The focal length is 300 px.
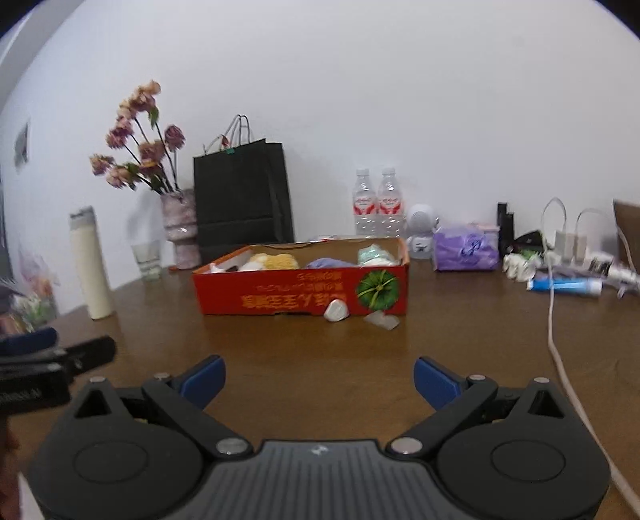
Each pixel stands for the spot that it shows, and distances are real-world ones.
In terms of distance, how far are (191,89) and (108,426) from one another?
1057mm

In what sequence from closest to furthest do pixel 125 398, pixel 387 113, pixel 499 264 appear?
pixel 125 398 < pixel 499 264 < pixel 387 113

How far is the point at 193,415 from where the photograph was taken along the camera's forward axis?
0.066m

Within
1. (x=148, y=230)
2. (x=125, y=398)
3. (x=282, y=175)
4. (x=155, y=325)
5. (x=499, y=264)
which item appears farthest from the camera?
(x=148, y=230)

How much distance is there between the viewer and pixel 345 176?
0.750 m

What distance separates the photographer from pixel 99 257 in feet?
1.570

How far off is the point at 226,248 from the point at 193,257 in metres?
0.141

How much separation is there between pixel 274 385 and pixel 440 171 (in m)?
0.665

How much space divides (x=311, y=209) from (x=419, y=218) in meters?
0.299

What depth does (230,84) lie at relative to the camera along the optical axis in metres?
0.728

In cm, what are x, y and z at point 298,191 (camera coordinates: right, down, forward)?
(-6.2, -26.9, 79.5)

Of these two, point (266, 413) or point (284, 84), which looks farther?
point (284, 84)

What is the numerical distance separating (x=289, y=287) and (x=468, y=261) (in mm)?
369

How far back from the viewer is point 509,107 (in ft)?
1.840

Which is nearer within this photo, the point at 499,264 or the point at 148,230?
the point at 499,264

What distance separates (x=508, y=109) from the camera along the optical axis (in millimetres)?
566

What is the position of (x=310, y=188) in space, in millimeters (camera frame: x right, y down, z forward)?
(-28, -273, 784)

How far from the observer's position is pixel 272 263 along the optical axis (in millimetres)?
578

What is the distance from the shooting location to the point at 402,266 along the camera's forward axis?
376mm

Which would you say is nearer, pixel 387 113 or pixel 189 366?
pixel 189 366

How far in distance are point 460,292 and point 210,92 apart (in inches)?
35.64

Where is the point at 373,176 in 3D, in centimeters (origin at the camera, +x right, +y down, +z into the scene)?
(13.6, -29.1, 73.1)

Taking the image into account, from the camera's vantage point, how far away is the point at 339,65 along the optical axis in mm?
643
